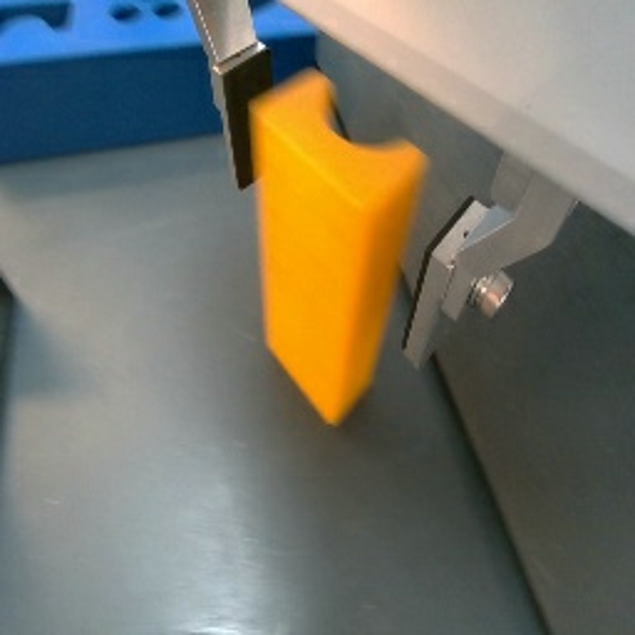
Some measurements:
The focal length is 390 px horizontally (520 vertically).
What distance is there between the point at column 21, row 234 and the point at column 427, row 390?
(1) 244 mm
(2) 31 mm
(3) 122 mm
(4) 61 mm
(1) 244 mm

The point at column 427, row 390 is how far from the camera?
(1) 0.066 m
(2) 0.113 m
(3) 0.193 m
(3) 0.193 m

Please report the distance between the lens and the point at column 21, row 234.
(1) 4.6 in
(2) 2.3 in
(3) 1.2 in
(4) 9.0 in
(4) 9.0 in

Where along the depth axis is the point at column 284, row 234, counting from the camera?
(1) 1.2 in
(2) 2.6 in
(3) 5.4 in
(3) 5.4 in

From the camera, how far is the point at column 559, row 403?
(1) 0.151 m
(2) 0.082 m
(1) 0.151 m

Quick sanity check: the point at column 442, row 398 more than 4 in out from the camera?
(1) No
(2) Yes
(2) Yes

